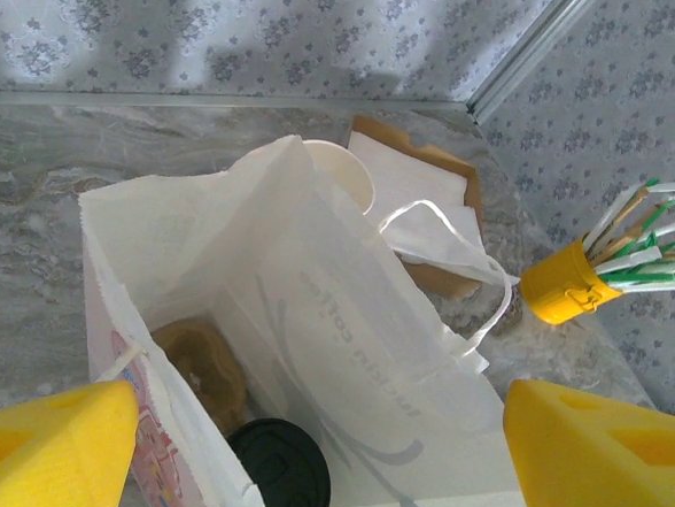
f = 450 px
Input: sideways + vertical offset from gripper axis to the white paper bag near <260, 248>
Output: Shift 0.040 meters left and 0.066 meters down.
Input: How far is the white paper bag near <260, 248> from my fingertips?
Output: I estimate 0.217 meters.
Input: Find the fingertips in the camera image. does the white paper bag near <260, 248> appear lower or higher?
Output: The white paper bag near <260, 248> is higher in the camera image.
